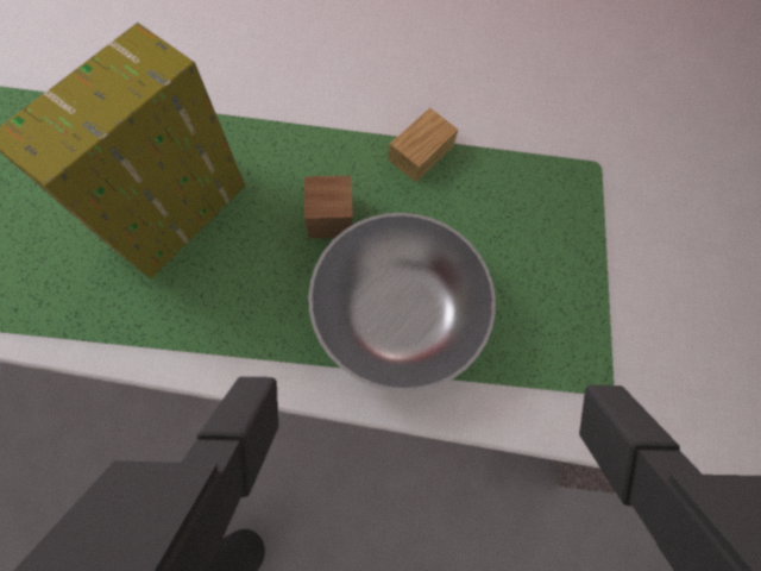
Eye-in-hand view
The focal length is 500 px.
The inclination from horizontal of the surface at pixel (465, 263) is 59 degrees.
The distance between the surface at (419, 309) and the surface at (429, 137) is 17.7cm.
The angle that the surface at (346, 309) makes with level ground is 37 degrees.
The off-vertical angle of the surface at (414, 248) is 43 degrees.
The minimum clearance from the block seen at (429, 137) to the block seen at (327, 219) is 6.0cm.
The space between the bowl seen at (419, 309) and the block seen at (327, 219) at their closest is 0.9cm.
